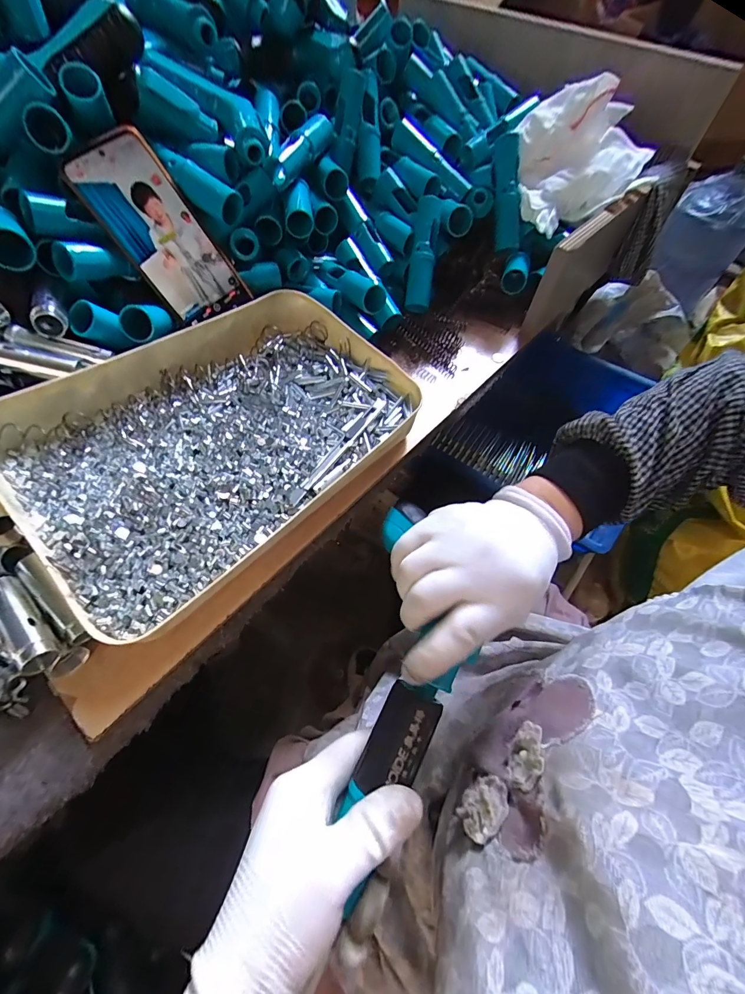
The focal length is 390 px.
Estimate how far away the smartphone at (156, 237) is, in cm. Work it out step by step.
Edge pixels: (94, 142), (216, 315)
Real size across the line of sight ≈ 19.6 cm
Size in the image = sqrt((216 - 94)^2 + (315 - 142)^2) = 212 px
Distance = focal length * real size / size in the image = 390 * 19.6 / 212 = 36.1 cm
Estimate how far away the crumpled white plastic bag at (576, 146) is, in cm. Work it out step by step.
Edge pixels: (520, 214), (653, 148)
Real size across the line of sight ≈ 18.6 cm
Size in the image = sqrt((653 - 520)^2 + (214 - 148)^2) = 148 px
Distance = focal length * real size / size in the image = 390 * 18.6 / 148 = 49.0 cm
